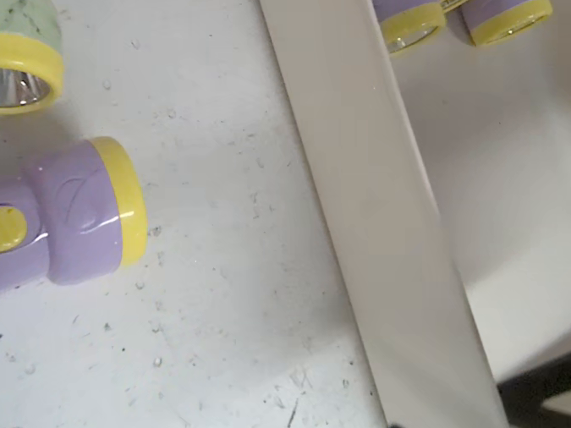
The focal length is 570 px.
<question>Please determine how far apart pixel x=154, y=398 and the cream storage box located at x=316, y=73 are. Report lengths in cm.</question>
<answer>14.4 centimetres</answer>
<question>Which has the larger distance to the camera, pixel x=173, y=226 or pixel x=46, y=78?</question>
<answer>Pixel x=173, y=226</answer>
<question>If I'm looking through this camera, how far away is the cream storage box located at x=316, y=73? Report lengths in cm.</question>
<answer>25.4 centimetres</answer>
